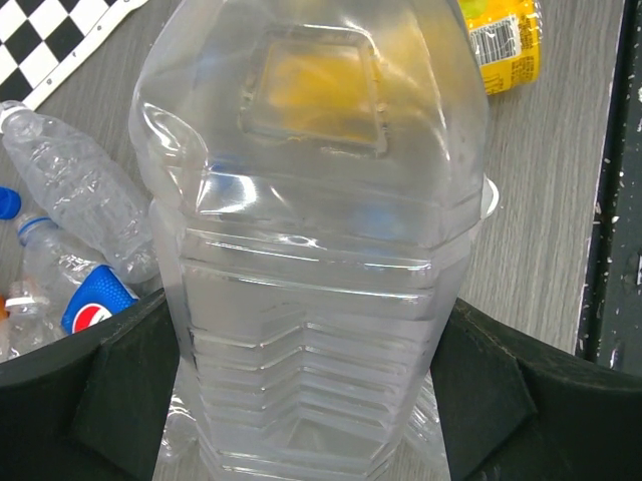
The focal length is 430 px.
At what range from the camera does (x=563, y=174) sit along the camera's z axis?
30.0cm

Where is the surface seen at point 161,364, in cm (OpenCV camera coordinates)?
(-4.6, 3.5, 12.2)

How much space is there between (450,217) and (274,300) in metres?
0.043

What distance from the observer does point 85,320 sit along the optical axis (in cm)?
31.6

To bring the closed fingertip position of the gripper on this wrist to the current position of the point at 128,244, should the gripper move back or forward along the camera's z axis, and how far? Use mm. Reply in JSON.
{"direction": "forward", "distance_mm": 162}

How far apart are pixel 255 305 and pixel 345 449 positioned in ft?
0.231

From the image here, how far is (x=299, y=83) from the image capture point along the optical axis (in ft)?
0.265

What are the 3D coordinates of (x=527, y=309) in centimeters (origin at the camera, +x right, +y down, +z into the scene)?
(13.8, 4.6, 29.3)

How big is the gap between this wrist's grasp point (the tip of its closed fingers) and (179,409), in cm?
19.0

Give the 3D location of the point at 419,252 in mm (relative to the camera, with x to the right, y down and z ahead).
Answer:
(20, 2, 90)

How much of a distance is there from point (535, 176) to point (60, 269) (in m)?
0.355

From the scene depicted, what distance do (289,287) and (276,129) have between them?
1.36 inches

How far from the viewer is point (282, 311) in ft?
0.334

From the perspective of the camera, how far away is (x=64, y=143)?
0.344 m

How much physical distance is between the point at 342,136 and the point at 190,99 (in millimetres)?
30

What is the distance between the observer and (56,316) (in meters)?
0.336

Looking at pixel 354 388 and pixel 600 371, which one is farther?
pixel 354 388

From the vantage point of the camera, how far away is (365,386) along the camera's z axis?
0.118 meters

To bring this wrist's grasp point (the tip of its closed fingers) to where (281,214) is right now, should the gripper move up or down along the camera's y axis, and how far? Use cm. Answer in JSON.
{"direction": "up", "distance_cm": 2.4}

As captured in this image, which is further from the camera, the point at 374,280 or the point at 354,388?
the point at 354,388

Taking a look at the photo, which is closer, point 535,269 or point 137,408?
point 137,408

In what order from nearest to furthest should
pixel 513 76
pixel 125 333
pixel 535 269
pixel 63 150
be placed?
pixel 125 333, pixel 513 76, pixel 535 269, pixel 63 150

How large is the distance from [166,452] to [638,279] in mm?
329

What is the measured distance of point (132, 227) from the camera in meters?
0.315

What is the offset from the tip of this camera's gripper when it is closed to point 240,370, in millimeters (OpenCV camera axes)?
(-14, 16, -33)

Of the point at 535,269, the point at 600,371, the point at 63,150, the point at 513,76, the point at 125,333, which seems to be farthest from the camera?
the point at 63,150

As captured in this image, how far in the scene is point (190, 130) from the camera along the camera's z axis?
8.3 centimetres
